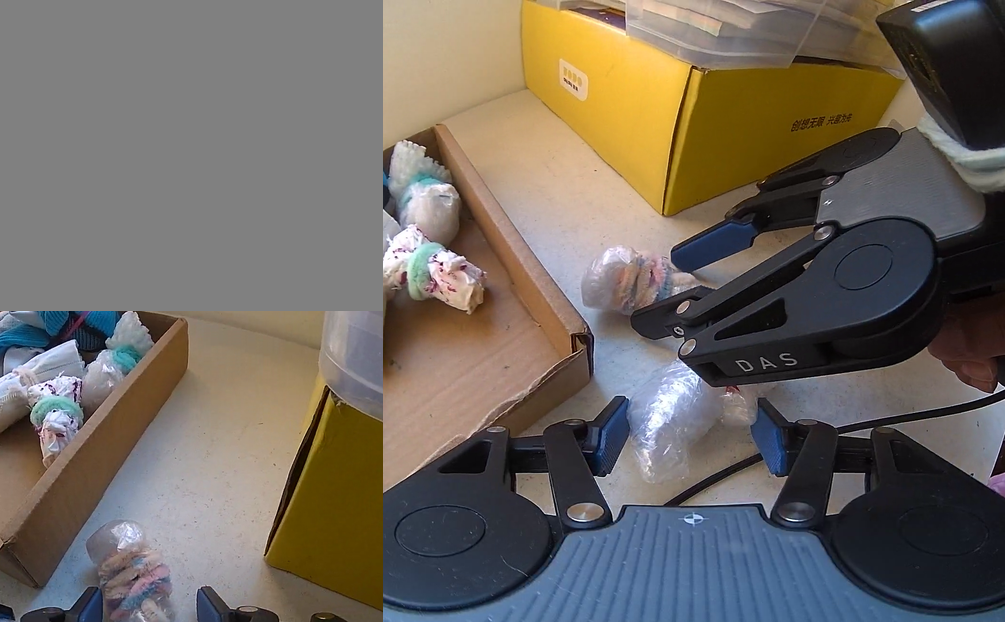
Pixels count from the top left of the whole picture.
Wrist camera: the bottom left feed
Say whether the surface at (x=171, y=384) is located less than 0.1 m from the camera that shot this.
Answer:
No.
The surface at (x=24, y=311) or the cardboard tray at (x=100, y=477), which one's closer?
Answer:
Closer: the cardboard tray at (x=100, y=477)
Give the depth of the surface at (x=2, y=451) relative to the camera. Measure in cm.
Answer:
About 21.5 cm from the camera.
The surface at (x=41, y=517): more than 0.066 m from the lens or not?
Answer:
Yes.
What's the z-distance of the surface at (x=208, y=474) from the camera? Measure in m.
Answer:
I'd estimate 0.213 m.
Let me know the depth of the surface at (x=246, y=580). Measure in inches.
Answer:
Around 6.7 in.
